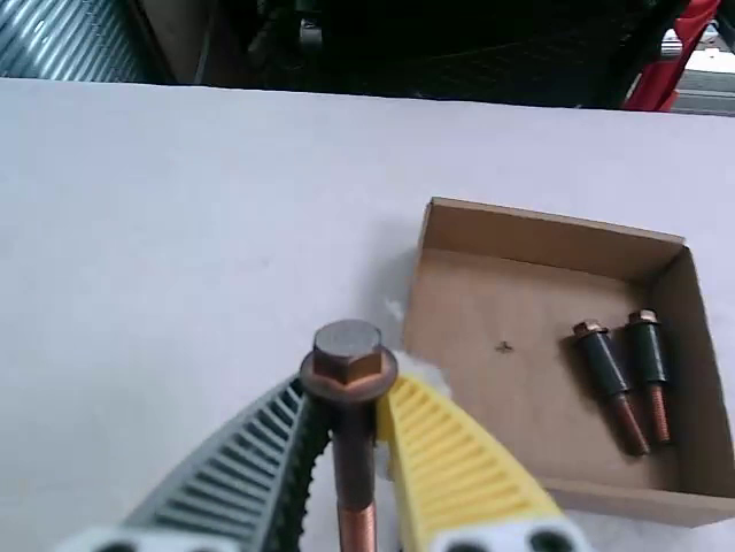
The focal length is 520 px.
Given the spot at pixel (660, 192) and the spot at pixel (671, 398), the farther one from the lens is the spot at pixel (660, 192).
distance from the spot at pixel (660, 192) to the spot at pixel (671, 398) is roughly 184 millimeters
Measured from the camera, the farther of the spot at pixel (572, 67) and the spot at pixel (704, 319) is the spot at pixel (572, 67).
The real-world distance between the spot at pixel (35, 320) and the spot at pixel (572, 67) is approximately 723 millimeters.
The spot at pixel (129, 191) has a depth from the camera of 370 millimeters.
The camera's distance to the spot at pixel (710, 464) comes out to 249 millimeters.
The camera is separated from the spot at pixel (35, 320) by 307 millimeters.
